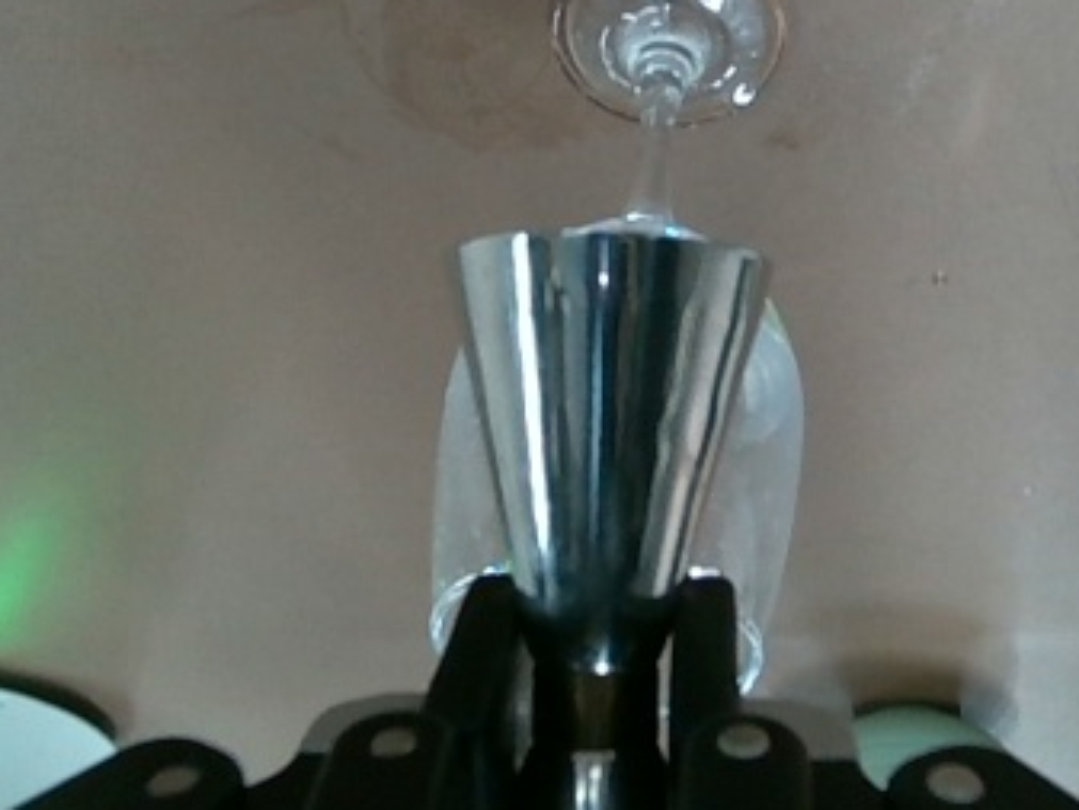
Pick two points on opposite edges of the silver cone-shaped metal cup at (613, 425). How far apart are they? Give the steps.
Real span ≈ 5.0 cm
Edges: (613, 228), (613, 670)
Apparent span = 670 − 228 = 442 px
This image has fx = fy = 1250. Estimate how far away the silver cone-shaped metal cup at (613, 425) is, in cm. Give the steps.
Distance = focal length × real span / apparent span = 1250 × 5.0 / 442 = 14.1 cm
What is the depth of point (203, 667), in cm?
70.0
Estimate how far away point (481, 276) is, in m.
0.146
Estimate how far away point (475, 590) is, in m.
0.154
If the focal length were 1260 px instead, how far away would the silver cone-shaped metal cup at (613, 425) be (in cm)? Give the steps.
Distance = focal length × real span / apparent span = 1260 × 5.0 / 442 = 14.3 cm
